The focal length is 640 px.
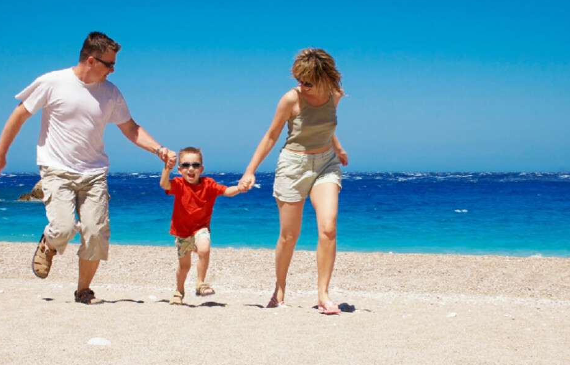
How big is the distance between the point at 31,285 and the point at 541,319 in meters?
5.61

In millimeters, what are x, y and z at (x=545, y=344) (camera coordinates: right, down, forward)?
(1711, 1065, 4193)

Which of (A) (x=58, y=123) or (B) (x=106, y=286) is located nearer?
(A) (x=58, y=123)

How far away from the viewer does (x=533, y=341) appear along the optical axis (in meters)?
4.27

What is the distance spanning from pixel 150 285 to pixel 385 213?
18.6 metres

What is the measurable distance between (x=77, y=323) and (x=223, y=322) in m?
1.03

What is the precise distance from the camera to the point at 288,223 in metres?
5.34

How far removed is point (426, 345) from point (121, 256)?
27.3 ft

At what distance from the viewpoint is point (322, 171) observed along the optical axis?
533 centimetres

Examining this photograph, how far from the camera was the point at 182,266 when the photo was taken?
18.6 feet

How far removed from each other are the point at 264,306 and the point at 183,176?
1.39m

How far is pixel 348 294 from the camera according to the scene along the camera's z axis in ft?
24.8

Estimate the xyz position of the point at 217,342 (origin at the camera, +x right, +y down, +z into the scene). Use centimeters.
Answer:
(-43, 102, 402)

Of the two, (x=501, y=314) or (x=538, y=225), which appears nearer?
(x=501, y=314)

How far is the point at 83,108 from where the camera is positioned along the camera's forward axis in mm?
5084

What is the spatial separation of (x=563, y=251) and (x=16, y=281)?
12.7m

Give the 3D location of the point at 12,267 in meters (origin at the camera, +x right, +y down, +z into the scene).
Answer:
(-4.22, 1.32, 9.77)

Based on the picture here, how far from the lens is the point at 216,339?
4109 millimetres

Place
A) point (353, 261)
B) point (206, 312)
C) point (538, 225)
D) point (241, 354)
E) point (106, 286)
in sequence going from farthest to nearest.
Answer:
point (538, 225)
point (353, 261)
point (106, 286)
point (206, 312)
point (241, 354)

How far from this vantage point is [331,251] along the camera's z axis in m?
5.22

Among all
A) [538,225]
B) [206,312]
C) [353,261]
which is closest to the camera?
[206,312]

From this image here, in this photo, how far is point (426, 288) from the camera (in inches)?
342

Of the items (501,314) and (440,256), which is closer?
(501,314)
